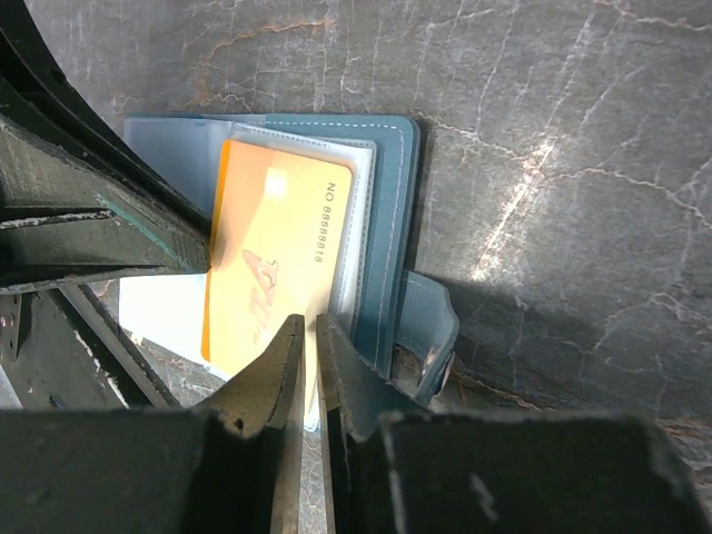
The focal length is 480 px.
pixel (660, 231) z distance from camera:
0.102 m
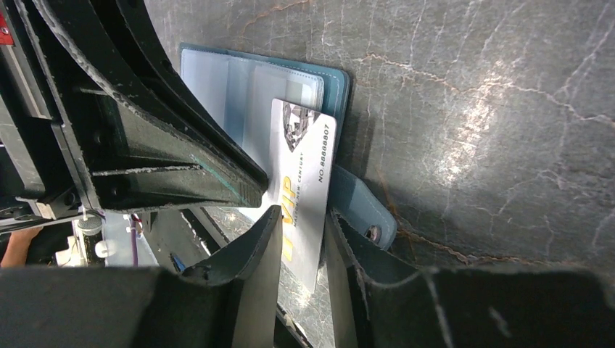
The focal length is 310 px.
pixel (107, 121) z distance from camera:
0.145 m
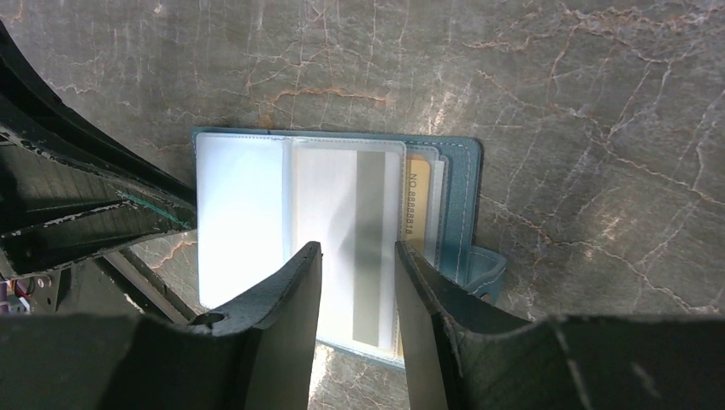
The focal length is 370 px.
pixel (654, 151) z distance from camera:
0.115 m
